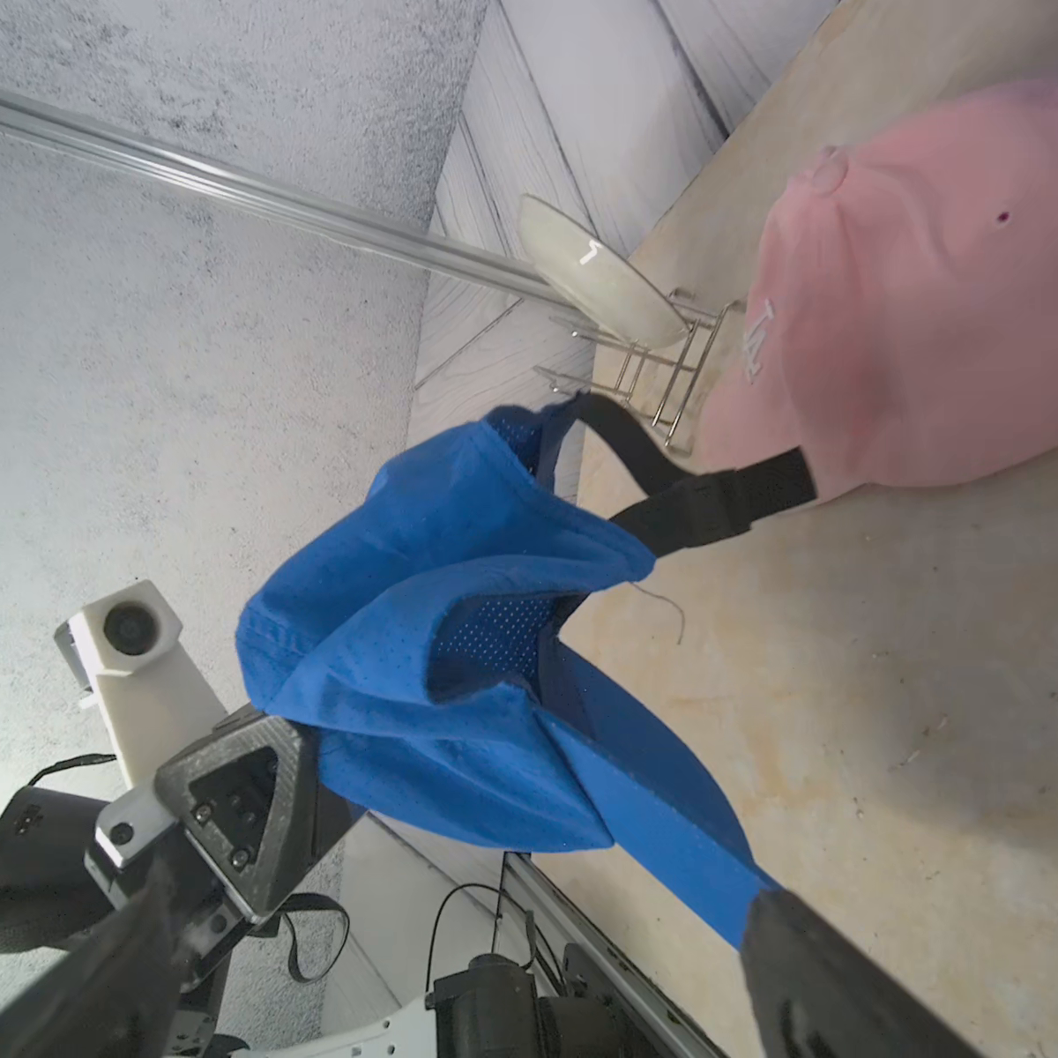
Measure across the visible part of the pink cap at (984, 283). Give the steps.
Real span: about 13.6 cm
Edge pixels: (918, 115), (1049, 448)
Span in pixels = sqrt((1049 - 918)^2 + (448 - 115)^2) = 358 px
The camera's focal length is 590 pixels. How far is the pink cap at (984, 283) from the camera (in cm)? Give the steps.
Depth = focal length * real span / span in pixels = 590 * 13.6 / 358 = 22.4 cm
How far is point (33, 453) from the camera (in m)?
0.652
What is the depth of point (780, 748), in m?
0.366
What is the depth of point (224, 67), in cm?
59.4
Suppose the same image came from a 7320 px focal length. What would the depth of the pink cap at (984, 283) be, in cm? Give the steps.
Depth = focal length * real span / span in pixels = 7320 * 13.6 / 358 = 278.1 cm
